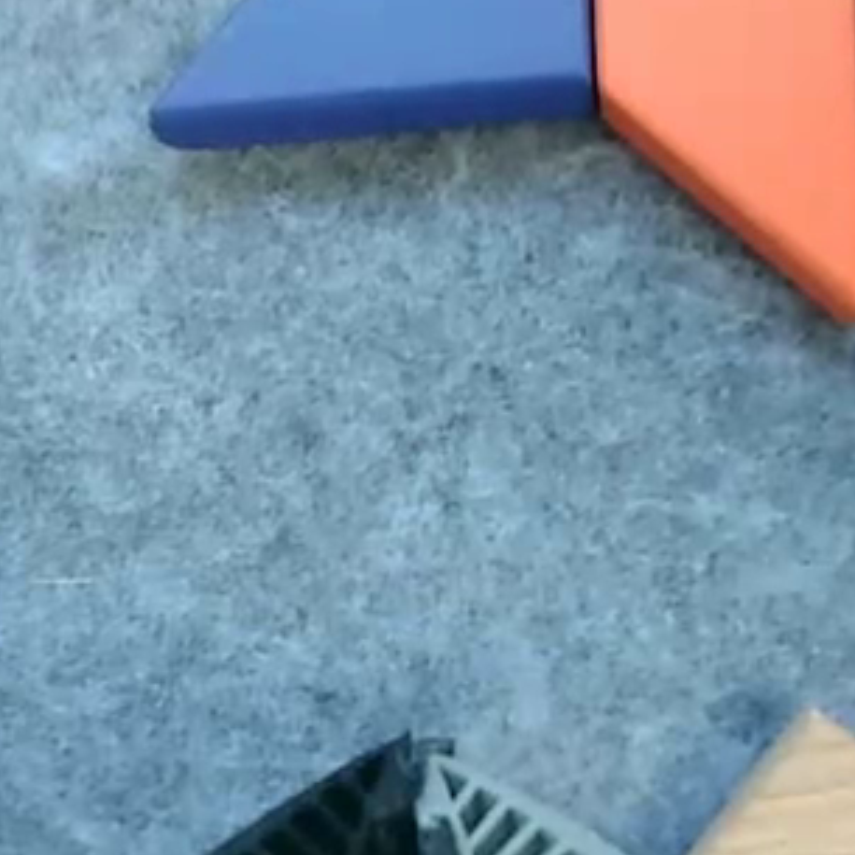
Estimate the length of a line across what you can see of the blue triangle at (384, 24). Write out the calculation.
True size ≈ 3.8 cm
Edges: (213, 38), (587, 9)
Size in the image = √((587 − 213)² + (38 − 9)²) = 375 px
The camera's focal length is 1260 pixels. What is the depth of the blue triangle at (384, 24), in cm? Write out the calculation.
Distance from the camera = focal length × true size ÷ size in the image = 1260 × 3.8 ÷ 375 = 12.8 cm
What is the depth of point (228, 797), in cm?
13.0
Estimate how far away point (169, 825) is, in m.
0.13
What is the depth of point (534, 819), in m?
0.11
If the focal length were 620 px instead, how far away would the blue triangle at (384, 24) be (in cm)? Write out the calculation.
Distance from the camera = focal length × true size ÷ size in the image = 620 × 3.8 ÷ 375 = 6.3 cm
